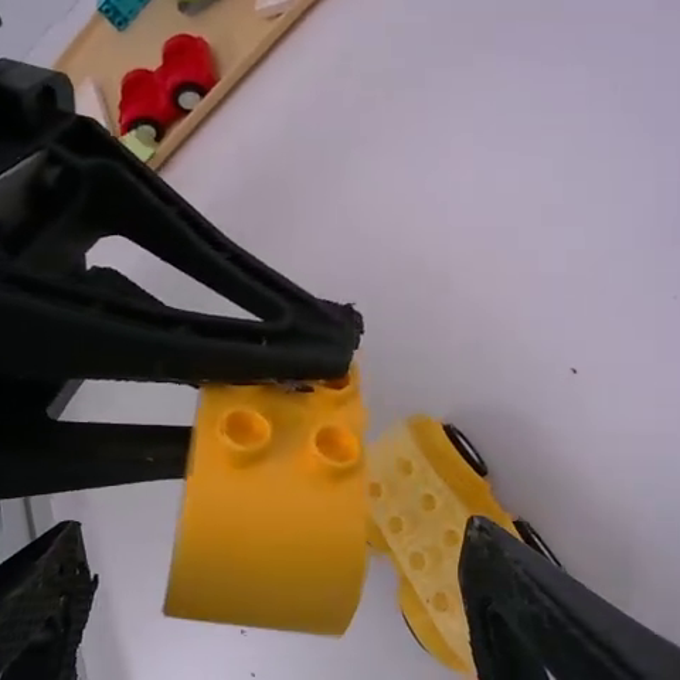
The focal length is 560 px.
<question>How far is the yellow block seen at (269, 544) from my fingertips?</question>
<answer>~6 mm</answer>
